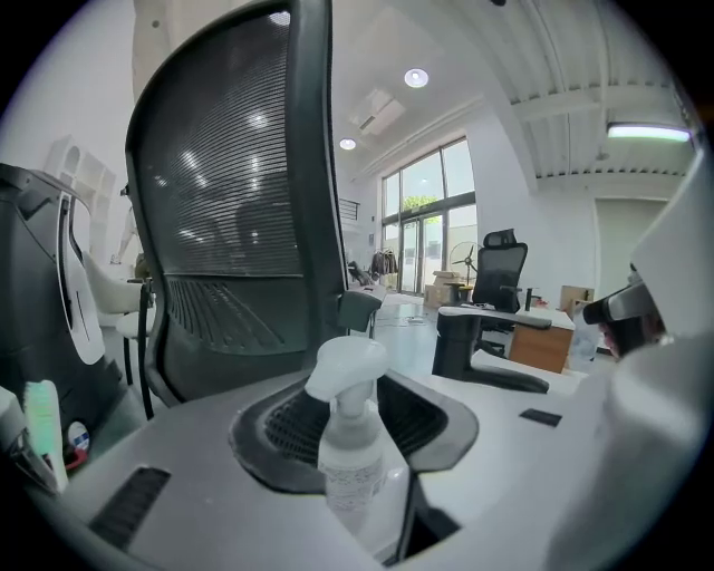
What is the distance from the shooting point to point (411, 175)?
15.383 ft

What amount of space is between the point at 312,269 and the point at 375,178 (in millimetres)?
6897

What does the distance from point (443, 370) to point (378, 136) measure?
648.1cm

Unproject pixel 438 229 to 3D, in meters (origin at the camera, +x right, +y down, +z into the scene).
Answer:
(2.317, -1.528, 4.103)

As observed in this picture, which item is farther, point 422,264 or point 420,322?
point 422,264

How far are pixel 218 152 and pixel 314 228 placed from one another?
5.20 inches

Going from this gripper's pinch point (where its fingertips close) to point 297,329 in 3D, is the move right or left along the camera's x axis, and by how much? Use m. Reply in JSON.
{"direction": "left", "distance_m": 0.071}

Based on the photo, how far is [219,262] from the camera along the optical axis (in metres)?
0.17

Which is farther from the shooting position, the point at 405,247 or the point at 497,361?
the point at 405,247

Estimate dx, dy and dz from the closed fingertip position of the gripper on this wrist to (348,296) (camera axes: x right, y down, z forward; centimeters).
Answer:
(-1.2, -4.4, 4.7)

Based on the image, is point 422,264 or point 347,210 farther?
point 347,210

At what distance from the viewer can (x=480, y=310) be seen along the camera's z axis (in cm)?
13.4

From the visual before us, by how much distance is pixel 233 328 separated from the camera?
0.637 ft

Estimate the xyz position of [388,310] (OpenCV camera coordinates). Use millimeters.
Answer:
(690, 468, 3142)

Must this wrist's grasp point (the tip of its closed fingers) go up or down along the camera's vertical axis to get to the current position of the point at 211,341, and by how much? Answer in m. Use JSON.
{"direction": "down", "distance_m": 0.031}

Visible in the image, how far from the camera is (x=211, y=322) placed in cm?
19.9

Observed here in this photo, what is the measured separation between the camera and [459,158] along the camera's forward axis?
3272 millimetres

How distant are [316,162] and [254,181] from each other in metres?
0.06

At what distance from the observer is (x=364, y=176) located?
19.125ft

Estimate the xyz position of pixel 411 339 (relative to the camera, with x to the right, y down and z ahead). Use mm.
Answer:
(622, 569, 1690)

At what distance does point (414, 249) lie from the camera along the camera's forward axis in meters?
4.84

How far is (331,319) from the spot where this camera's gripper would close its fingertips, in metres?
0.07

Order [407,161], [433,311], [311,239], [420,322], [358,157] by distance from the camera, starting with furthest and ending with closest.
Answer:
[358,157] > [407,161] > [433,311] > [420,322] > [311,239]

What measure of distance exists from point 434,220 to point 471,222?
3.475 feet

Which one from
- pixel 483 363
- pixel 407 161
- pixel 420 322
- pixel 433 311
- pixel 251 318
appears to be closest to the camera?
pixel 251 318

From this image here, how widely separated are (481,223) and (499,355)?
305.3cm

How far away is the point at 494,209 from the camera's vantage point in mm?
2620
